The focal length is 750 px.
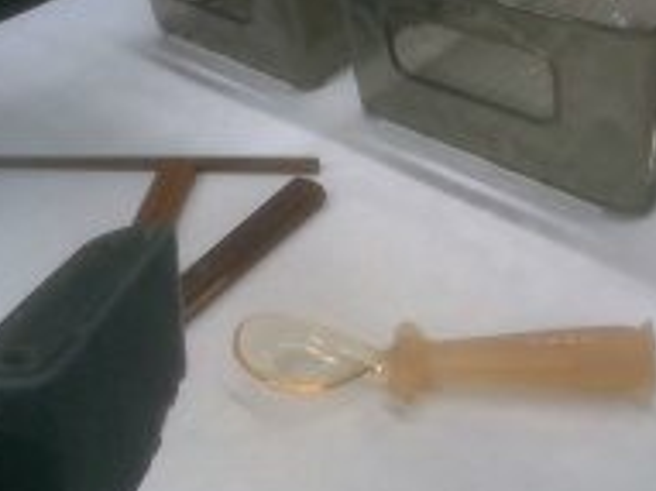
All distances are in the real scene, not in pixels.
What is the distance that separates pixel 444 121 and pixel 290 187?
0.073 metres

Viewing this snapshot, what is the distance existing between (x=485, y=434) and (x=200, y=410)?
0.093m

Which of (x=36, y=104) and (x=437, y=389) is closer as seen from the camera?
(x=437, y=389)

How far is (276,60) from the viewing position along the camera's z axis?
390mm

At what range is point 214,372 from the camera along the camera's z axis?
0.260 m

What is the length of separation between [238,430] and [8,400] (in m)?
0.181

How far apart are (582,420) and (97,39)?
15.56 inches

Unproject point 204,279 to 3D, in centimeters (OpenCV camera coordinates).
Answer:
(-4.6, 1.3, 28.3)

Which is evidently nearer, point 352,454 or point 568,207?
point 352,454

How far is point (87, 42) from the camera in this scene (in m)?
0.486

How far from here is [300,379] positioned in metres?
0.250

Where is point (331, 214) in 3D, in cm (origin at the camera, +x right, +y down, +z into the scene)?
(0.2, -1.3, 30.9)

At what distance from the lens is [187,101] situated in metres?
0.404

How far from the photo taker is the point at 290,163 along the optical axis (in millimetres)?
337

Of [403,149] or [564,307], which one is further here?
[403,149]

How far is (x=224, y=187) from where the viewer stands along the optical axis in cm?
33.8

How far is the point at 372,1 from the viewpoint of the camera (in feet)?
1.003

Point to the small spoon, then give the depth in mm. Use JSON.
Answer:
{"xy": [455, 358], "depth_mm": 232}
